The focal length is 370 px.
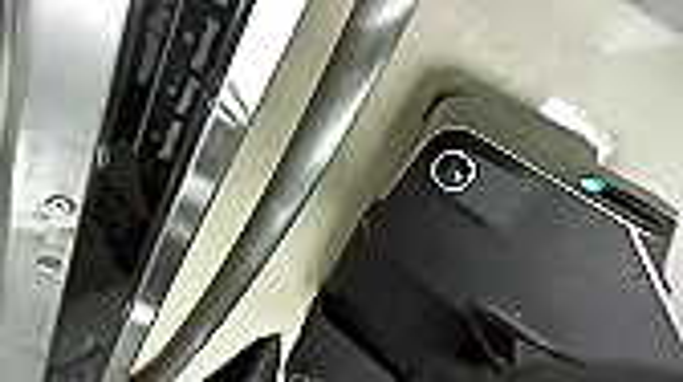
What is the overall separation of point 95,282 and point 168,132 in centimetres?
11.3

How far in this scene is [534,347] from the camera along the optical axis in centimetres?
47.3

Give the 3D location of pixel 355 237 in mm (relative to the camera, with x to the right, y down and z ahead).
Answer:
(26, 82, 643)

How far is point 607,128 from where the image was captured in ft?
2.075

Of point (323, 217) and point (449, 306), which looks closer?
point (449, 306)

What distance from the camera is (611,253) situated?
415 mm

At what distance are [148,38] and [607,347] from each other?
560mm

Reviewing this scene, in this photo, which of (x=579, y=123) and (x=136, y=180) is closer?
(x=136, y=180)

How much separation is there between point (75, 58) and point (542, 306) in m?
0.528

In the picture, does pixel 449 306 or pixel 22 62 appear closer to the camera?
pixel 22 62

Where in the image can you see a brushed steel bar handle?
[306,193]

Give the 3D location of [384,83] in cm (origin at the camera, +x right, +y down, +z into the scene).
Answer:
(8.7, -21.6, 73.5)

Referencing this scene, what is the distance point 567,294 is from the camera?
1.481 feet

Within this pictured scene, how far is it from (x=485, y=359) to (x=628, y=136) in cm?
45.5

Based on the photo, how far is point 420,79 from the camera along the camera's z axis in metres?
0.710

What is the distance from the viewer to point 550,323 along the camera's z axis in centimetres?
47.1

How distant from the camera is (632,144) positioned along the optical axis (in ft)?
2.057

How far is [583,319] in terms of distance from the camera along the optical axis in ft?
1.476
